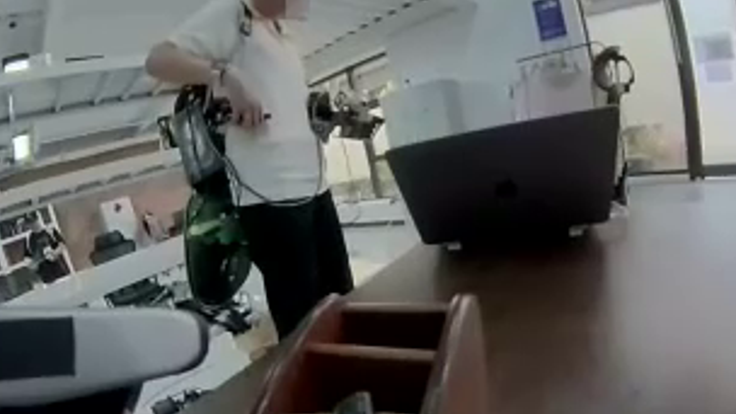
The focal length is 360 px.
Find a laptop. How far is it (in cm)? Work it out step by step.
Pixel: (531, 177)
Endpoints: (406, 202), (616, 165)
Size in the image = √((616 − 406)² + (202 − 165)²) = 213 px
True size ≈ 29.4 cm
Distance = focal length × true size ÷ size in the image = 360 × 29.4 ÷ 213 = 49.7 cm
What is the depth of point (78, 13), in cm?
207.4
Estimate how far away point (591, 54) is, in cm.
299.2
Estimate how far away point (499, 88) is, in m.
3.683
